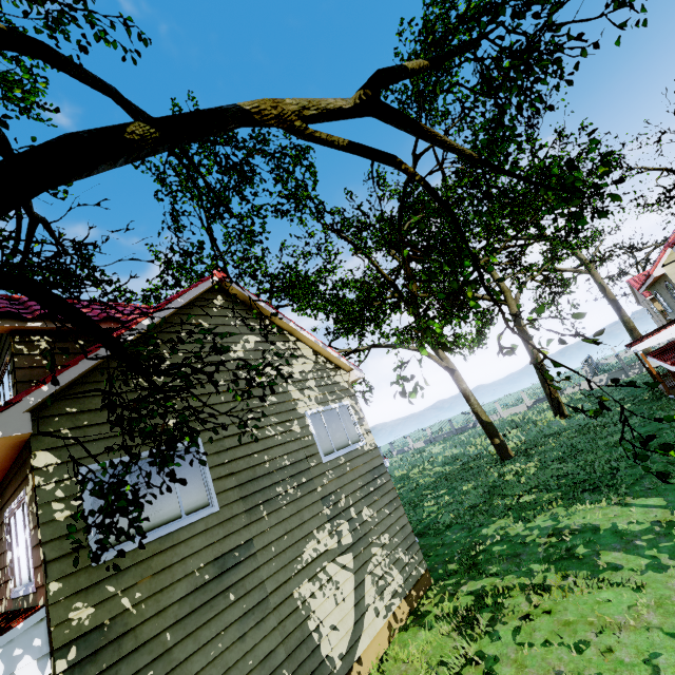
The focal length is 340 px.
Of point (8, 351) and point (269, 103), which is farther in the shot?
point (8, 351)

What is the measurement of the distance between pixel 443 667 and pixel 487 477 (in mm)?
13508

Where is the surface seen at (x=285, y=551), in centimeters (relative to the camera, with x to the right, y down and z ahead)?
(-106, 435, 687)

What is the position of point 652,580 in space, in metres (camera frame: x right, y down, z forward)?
(5.79, 4.47, 6.21)

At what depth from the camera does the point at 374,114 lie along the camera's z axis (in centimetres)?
273

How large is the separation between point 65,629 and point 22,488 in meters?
2.14

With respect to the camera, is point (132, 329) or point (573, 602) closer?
point (132, 329)

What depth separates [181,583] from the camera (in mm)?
5398

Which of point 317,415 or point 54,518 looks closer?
point 54,518

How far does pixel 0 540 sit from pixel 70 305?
7426mm

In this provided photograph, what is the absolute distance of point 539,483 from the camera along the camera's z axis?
1341 cm

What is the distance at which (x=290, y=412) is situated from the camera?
8.73 metres

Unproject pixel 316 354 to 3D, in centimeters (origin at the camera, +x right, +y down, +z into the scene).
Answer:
(-65, 55, 1066)

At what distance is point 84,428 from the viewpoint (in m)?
5.48

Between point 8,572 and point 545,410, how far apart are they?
35008 millimetres

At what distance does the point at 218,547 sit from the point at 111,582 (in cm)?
166

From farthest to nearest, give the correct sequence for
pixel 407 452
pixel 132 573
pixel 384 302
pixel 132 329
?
pixel 407 452
pixel 384 302
pixel 132 573
pixel 132 329

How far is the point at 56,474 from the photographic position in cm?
496

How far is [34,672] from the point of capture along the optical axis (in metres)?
4.01

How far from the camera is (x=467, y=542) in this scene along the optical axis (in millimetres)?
11023

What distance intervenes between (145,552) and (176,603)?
934 mm

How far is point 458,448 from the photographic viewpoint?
3009 cm

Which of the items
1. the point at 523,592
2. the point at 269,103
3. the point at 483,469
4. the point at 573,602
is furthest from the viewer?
the point at 483,469
